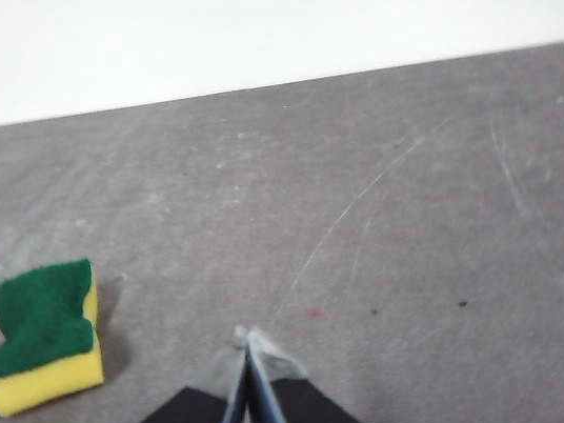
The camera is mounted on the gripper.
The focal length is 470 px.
Which of the thin pale scratch at 521,209 and the sponge at 48,358 is closer to the fingertips? The sponge.
